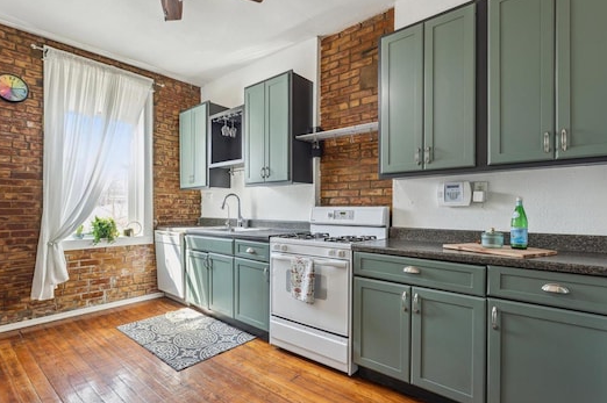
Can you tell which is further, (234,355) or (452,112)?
(234,355)

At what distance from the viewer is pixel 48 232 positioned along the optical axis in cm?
306

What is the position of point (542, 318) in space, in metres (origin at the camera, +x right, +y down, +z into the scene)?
(1.13, 0.56, 1.60)

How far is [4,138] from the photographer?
2925 mm

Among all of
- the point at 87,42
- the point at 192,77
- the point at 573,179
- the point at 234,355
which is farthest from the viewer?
the point at 192,77

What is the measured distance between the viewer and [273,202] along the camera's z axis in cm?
371

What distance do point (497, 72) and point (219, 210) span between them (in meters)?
3.40

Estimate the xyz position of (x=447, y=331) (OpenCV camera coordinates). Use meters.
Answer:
(0.80, 0.73, 1.88)

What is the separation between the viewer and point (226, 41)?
339 centimetres

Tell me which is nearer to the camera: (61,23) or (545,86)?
(545,86)

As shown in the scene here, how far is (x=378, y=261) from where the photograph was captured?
2152 millimetres

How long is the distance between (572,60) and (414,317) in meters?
1.62

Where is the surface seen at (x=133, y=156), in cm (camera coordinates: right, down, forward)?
(-211, -56, 393)

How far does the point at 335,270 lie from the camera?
7.67 ft

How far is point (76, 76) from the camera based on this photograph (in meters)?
3.31

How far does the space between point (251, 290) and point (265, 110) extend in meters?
1.77

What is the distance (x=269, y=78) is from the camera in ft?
11.3

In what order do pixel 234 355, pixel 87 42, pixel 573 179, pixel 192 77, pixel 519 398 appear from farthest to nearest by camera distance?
pixel 192 77 → pixel 87 42 → pixel 234 355 → pixel 573 179 → pixel 519 398

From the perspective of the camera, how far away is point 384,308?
83.5 inches

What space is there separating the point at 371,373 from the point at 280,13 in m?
3.00

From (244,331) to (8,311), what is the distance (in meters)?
2.23

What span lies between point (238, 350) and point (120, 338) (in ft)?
3.64

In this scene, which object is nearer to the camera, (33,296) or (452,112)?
(452,112)
